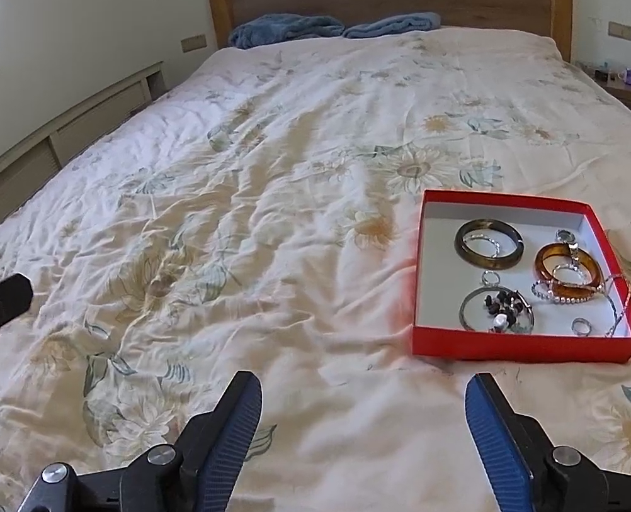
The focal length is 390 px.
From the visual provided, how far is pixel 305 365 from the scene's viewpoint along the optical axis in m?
0.321

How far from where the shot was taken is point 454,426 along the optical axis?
0.232 metres

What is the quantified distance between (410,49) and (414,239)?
1110 mm

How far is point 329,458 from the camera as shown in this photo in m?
0.243

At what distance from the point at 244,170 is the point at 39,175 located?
55.87 inches

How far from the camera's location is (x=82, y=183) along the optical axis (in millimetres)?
817

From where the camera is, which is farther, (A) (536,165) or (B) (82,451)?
(A) (536,165)

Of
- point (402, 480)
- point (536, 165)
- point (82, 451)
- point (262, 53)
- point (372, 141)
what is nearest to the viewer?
point (402, 480)

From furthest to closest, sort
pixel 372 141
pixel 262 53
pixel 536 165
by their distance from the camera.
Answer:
pixel 262 53, pixel 372 141, pixel 536 165

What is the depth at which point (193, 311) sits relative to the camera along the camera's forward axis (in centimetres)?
39.7

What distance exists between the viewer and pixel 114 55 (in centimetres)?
170.0

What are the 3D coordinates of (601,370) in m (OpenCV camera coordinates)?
(0.235, 0.094, 0.248)

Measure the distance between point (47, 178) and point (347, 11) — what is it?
1.625 m

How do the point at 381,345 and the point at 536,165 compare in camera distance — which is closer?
the point at 381,345

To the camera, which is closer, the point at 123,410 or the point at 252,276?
the point at 123,410

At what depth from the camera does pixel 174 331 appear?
1.241ft

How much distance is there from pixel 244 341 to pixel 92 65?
76.95 inches

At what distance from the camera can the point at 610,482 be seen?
0.054 m

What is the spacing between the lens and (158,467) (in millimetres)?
66

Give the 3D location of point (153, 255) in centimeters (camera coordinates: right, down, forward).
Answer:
(-21.2, -0.3, 47.8)

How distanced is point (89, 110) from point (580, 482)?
2.139m

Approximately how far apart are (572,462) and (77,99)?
209.4cm

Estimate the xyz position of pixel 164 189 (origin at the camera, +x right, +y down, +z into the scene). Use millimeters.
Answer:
(-264, -117, 632)
